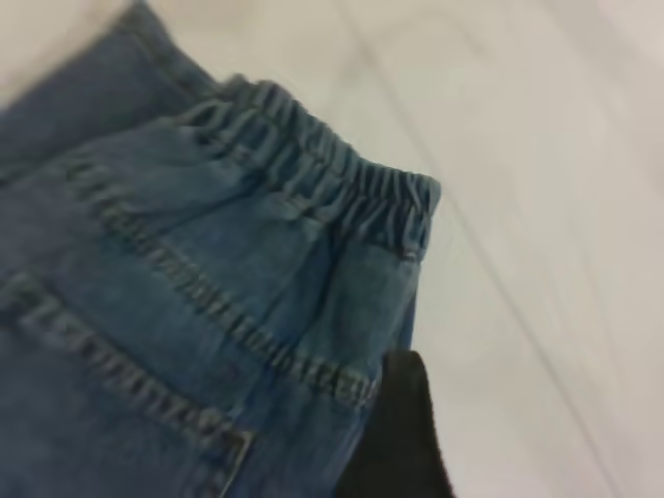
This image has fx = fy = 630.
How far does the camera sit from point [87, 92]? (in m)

0.291

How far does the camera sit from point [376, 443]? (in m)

0.092

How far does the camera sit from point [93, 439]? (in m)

0.256

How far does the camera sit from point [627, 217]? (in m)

0.438

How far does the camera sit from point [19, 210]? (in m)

0.259

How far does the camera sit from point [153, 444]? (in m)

0.264

